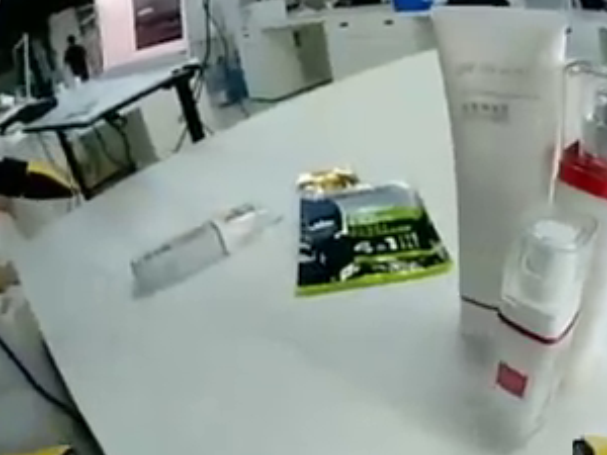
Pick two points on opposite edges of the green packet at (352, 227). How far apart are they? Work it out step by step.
Actual span ≈ 11.7 cm
Edges: (300, 235), (430, 217)
Span in pixels = √((430 - 300)² + (235 - 217)²) = 131 px
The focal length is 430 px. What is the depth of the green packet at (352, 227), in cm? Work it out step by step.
Distance = focal length · actual span / span in pixels = 430 · 11.7 / 131 = 38.4 cm
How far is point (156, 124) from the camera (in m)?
2.07
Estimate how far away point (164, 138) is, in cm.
212.9
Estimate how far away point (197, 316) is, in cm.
32.2
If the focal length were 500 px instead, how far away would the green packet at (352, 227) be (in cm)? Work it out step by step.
Distance = focal length · actual span / span in pixels = 500 · 11.7 / 131 = 44.7 cm
